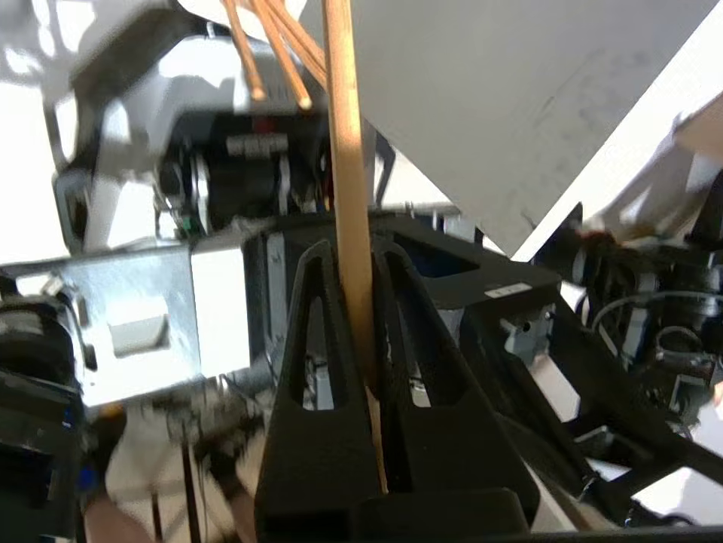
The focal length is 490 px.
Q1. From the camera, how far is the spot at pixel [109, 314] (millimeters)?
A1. 437 mm

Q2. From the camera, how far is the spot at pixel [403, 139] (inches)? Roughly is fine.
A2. 13 in

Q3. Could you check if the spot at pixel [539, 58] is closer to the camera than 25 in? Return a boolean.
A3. true

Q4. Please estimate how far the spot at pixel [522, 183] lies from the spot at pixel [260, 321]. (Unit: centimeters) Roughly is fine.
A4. 33 cm

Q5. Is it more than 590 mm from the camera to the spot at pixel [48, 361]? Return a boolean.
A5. false

